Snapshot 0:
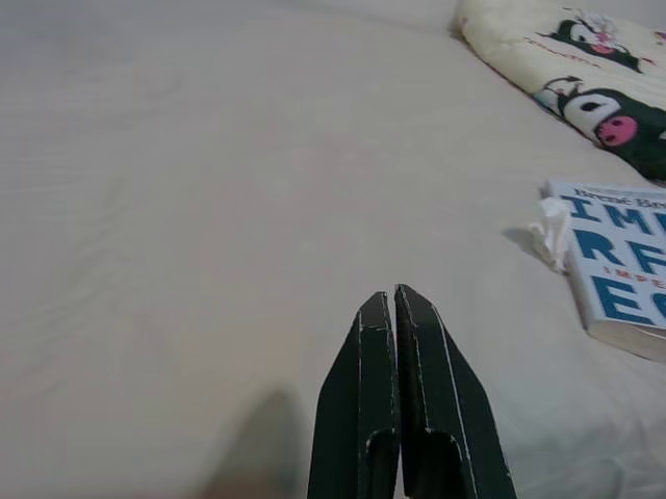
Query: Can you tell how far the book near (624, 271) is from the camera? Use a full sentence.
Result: The photo places the book near (624, 271) at a depth of 27.0 centimeters.
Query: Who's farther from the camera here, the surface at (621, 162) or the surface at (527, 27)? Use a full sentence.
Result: Between the surface at (621, 162) and the surface at (527, 27), the greater distance from the camera belongs to the surface at (527, 27).
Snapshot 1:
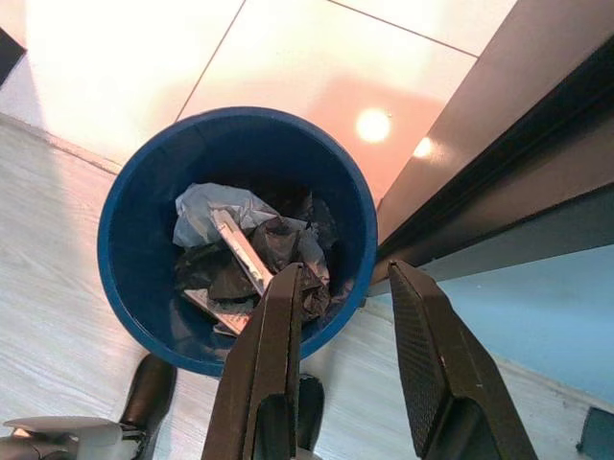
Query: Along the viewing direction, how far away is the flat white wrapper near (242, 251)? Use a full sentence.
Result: From the viewpoint of this photo, the flat white wrapper near (242, 251) is 49.2 centimeters away.
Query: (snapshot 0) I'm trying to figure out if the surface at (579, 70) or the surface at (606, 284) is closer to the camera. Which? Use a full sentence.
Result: In the depth comparison of the surface at (579, 70) and the surface at (606, 284), the closer one is the surface at (606, 284).
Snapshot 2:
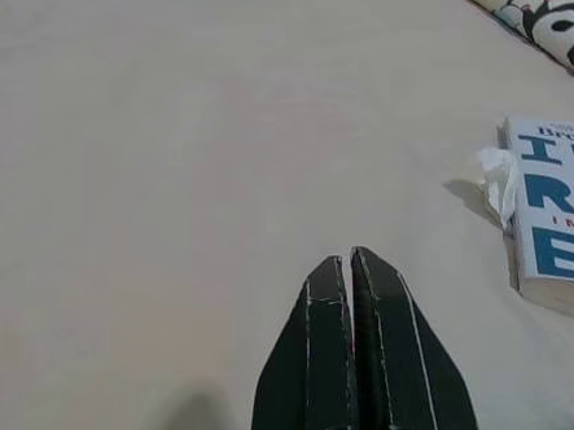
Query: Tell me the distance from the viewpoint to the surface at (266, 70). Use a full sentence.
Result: The estimated depth of the surface at (266, 70) from the camera is 39.3 centimeters.
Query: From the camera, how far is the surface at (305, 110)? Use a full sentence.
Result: Along the camera's viewing axis, the surface at (305, 110) is 35.5 centimeters out.
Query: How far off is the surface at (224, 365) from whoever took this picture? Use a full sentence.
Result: Seen from the camera, the surface at (224, 365) lies at a depth of 18.6 centimeters.
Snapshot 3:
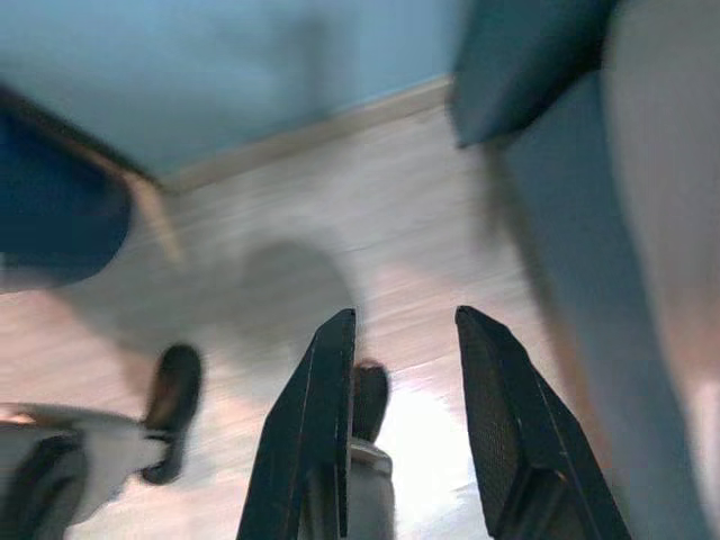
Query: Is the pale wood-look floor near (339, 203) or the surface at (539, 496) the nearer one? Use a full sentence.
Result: Out of the pale wood-look floor near (339, 203) and the surface at (539, 496), closest to the camera is the surface at (539, 496).
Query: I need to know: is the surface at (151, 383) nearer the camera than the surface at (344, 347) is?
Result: Nope
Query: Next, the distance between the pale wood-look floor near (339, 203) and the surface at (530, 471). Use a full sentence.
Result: The vector from the pale wood-look floor near (339, 203) to the surface at (530, 471) has a length of 62.3 centimeters.
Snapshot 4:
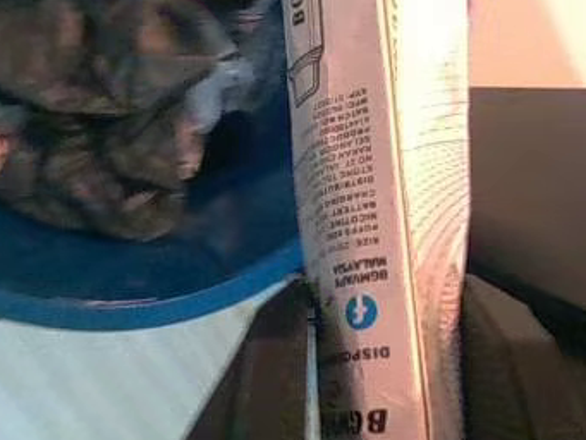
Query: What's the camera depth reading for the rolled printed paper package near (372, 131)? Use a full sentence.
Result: The rolled printed paper package near (372, 131) has a depth from the camera of 9.2 centimeters.
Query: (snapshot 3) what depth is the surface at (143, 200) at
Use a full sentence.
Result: The depth at the surface at (143, 200) is 68.5 centimeters.
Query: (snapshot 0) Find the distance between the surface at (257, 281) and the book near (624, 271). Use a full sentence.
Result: The direct distance between the surface at (257, 281) and the book near (624, 271) works out to 23.0 centimeters.
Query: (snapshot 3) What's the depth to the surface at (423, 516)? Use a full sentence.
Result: Relative to the camera, the surface at (423, 516) sits at a depth of 62.1 centimeters.
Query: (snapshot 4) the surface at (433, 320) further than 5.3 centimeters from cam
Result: Yep
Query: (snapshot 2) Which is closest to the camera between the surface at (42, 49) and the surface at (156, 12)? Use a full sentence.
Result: Between the surface at (42, 49) and the surface at (156, 12), the one that comes first in depth is the surface at (42, 49).
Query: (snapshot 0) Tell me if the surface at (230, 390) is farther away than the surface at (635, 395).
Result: Nope
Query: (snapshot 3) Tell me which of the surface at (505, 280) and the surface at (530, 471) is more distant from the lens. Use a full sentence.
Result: Depth comparison of the surface at (505, 280) and the surface at (530, 471): the farther is the surface at (505, 280).
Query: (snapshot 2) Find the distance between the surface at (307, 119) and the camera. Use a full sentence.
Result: The estimated depth of the surface at (307, 119) from the camera is 34.5 centimeters.
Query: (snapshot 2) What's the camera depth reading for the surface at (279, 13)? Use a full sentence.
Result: The range from the camera to the surface at (279, 13) is 49.9 centimeters.
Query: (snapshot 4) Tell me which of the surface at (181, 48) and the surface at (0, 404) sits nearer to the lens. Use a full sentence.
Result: The nearer to the camera, of the surface at (181, 48) and the surface at (0, 404), is the surface at (181, 48).
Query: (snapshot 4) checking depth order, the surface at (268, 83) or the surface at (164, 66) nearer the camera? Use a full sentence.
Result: Of the surface at (268, 83) and the surface at (164, 66), nearest the camera position is the surface at (164, 66).
